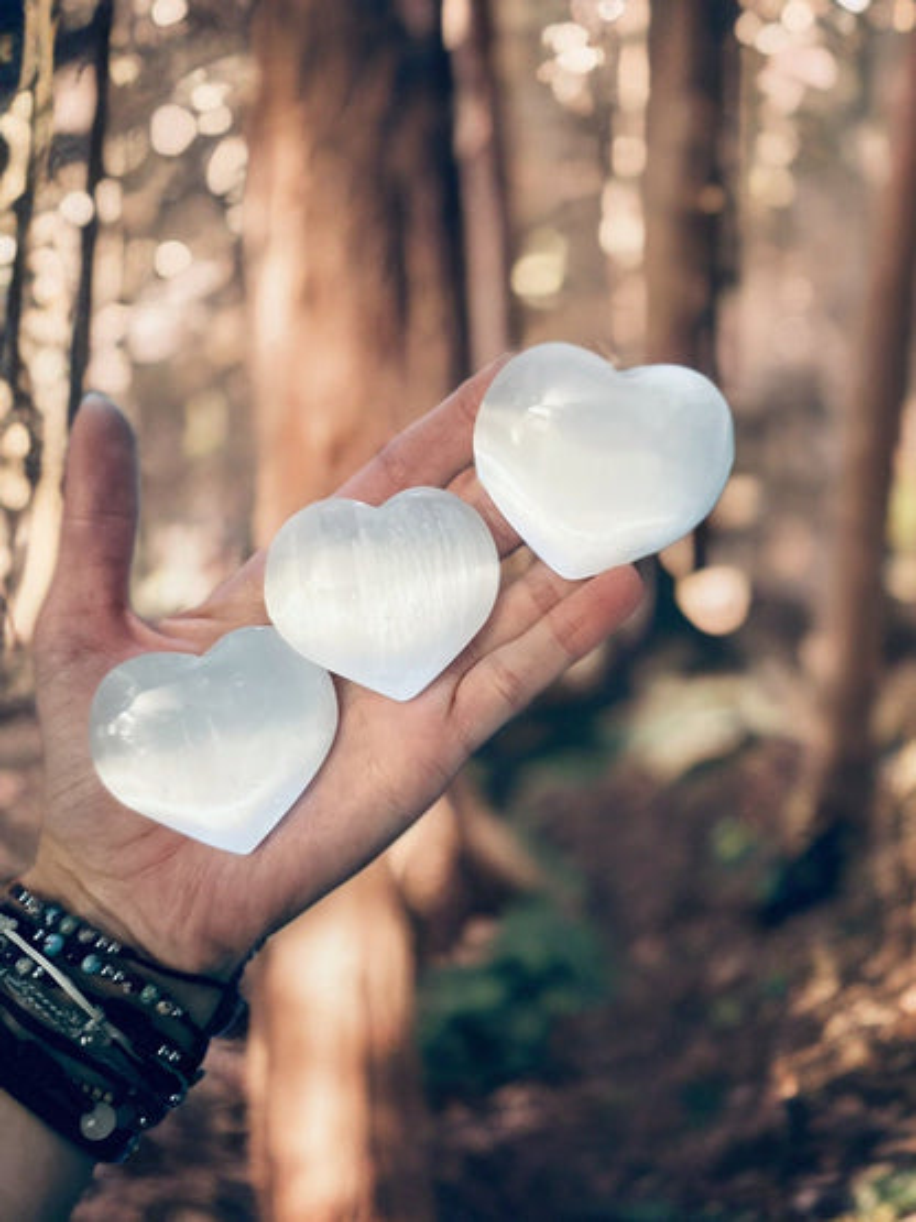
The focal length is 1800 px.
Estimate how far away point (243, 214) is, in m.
0.57
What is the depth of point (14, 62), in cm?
46.3
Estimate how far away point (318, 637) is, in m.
0.43
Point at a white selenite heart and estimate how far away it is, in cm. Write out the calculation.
Pixel: (600, 454)
Opposite edges: (474, 443), (729, 467)
Size in pixels = sqrt((729 - 474)^2 + (467 - 443)^2) = 256 px
True size: about 6.2 cm
Distance = focal length * true size / size in pixels = 1800 * 6.2 / 256 = 43.6 cm
